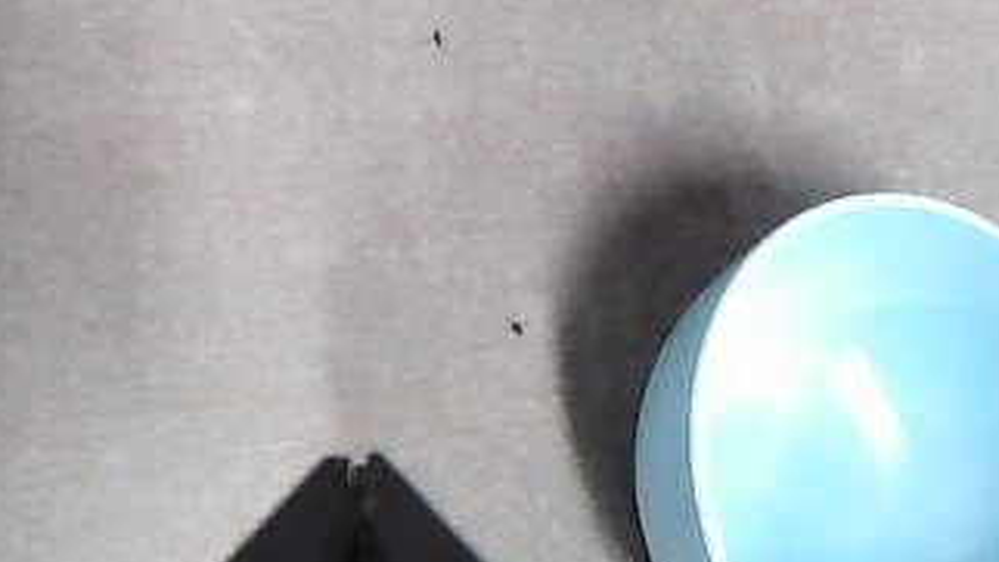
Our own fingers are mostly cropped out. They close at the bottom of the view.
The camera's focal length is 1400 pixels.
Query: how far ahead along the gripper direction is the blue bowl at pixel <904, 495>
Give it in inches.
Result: 7.6
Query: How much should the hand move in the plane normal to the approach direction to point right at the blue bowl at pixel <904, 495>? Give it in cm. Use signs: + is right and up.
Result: [13.3, -11.3]
